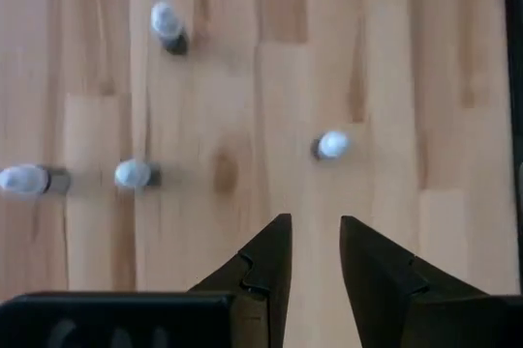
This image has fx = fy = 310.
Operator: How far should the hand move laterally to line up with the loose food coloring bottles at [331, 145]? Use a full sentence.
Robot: Measured sideways from the fingers, the position of the loose food coloring bottles at [331, 145] is 15 millimetres to the right.
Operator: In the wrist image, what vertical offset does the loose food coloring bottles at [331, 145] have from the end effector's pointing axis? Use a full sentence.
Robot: The tool-frame vertical offset from the gripper line to the loose food coloring bottles at [331, 145] comes out to 4 millimetres up.
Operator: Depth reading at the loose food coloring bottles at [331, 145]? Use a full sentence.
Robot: The distance from the camera to the loose food coloring bottles at [331, 145] comes out to 208 millimetres.
